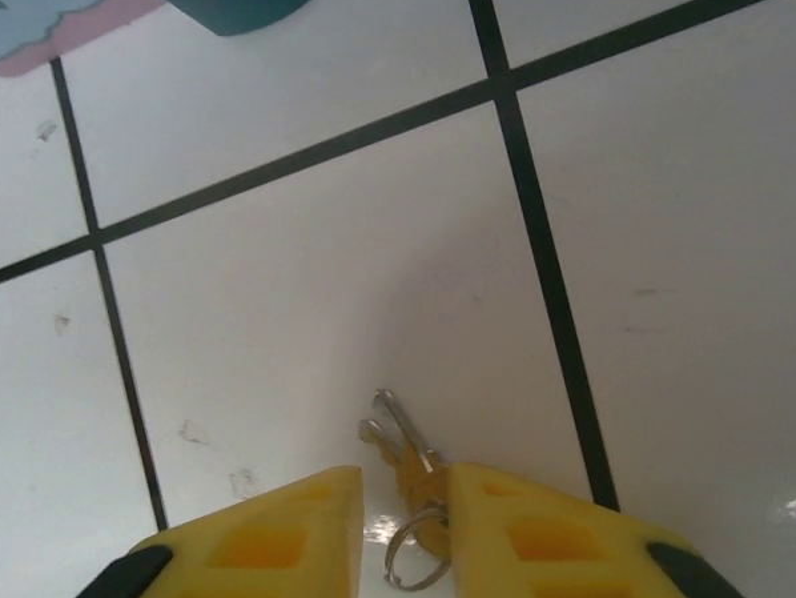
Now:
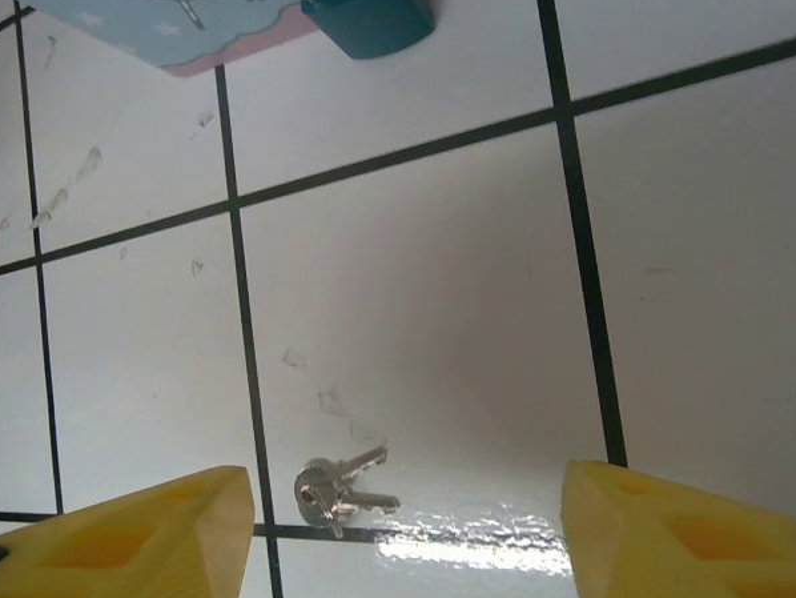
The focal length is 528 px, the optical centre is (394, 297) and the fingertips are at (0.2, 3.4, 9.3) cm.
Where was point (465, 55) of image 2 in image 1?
[366, 19]
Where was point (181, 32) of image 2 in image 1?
out of view
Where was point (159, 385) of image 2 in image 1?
[34, 473]
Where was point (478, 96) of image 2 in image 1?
[389, 73]
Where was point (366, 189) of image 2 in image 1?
[259, 208]
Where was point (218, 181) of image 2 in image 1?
[73, 211]
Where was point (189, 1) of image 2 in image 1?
out of view
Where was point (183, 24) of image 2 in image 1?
out of view
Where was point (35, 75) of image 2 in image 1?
out of view
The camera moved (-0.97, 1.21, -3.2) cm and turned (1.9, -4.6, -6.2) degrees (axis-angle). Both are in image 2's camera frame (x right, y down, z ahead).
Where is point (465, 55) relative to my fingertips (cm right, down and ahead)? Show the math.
In image 1: (366, 19)
Lens distortion: small
With the camera's turn undone = (366, 19) rotated by (-1.9, 4.6, 6.2) degrees = (437, 42)
Shift in x = 437 - 465 = -28 px
Pixels from centre = 437 - 394 = 43 px
Depth = (focal length * move right - pixels from centre * move ahead) / shift = (528 * (-0.97) - 43 * (-3.2)) / (-28) = (-512.16 - (-137.6)) / (-28) = -374.56 / (-28) = 13.4 cm
Right of the camera = (x - centre x) * depth / focal length = (465 - 394) * 13.4 / 528 = 1.8 cm
Down from the camera = (y - centre y) * depth / focal length = (55 - 297) * 13.4 / 528 = -6.1 cm
Offset = (right, down, depth) - fingertips = (1.8, -6.1, 13.4) - (0.2, 3.4, 9.3) = (1.6, -9.5, 4.1) cm
If I closed now, would that point be between the fingertips? no
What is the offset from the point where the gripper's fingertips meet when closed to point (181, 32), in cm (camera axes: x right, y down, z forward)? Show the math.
In image 1: out of view, so can't triangulate
Estimated depth ≈ 14.6 cm
Right of the camera = (x - centre x) * depth / focal length = (181 - 394) * 14.6 / 528 = -5.9 cm
Down from the camera = (y - centre y) * depth / focal length = (32 - 297) * 14.6 / 528 = -7.3 cm
Offset = (right, down, depth) - fingertips = (-5.9, -7.3, 14.6) - (0.2, 3.4, 9.3) = (-6.1, -10.7, 5.3) cm
If I closed now, would that point be between the fingertips? no
